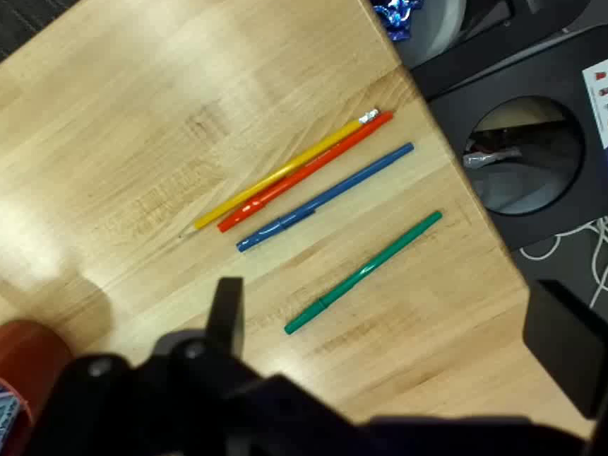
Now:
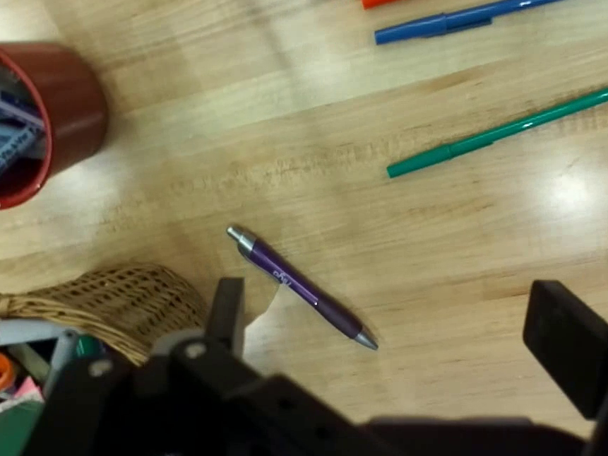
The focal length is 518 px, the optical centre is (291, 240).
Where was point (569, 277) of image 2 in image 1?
[452, 357]
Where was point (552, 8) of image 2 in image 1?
[353, 189]
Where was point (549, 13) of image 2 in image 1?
[352, 192]
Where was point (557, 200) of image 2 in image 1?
[418, 308]
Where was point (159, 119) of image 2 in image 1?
[109, 345]
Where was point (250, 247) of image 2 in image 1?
hidden
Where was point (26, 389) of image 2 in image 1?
out of view
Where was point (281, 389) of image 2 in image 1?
on the gripper
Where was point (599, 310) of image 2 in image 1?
[488, 373]
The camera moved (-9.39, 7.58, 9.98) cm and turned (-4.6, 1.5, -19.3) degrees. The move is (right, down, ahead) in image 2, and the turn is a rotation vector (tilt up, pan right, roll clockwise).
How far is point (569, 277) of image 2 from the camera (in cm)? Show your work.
Same point in image 1: (452, 357)
Lens distortion: small
With the camera's turn undone = (452, 357) rotated by (4.6, -1.5, 19.3) degrees = (395, 357)
Parallax in x = 395 - 569 = -174 px
Pixels from centre = 395 - 291 = 104 px
Depth = (focal length × move right - pixels from centre × move ahead) / parallax = (518 × (-9.39) - 104 × 9.98) / (-174) = (-4864.02 - 1037.92) / (-174) = -5901.94 / (-174) = 33.9 cm
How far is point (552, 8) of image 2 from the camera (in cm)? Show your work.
Same point in image 1: (353, 189)
Lens distortion: small
With the camera's turn undone = (353, 189) rotated by (4.6, -1.5, 19.3) degrees = (360, 169)
Parallax in x = 360 - 552 = -192 px
Pixels from centre = 360 - 291 = 69 px
Depth = (focal length × move right - pixels from centre × move ahead) / parallax = (518 × (-9.39) - 69 × 9.98) / (-192) = (-4864.02 - 688.62) / (-192) = -5552.64 / (-192) = 28.9 cm
